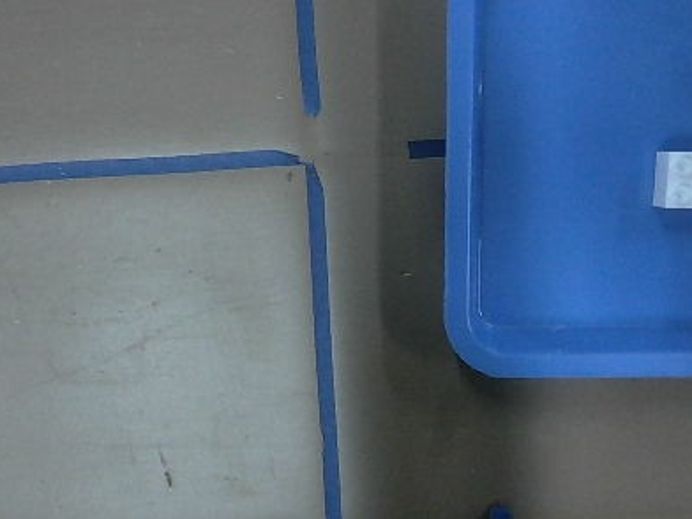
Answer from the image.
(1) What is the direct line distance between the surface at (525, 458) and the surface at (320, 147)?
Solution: 23.0 cm
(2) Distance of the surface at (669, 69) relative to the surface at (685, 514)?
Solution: 27.4 cm
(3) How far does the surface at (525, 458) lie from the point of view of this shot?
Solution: 51.0 cm
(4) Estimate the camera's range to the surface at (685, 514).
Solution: 51.7 cm
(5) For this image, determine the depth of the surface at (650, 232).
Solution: 49.2 cm
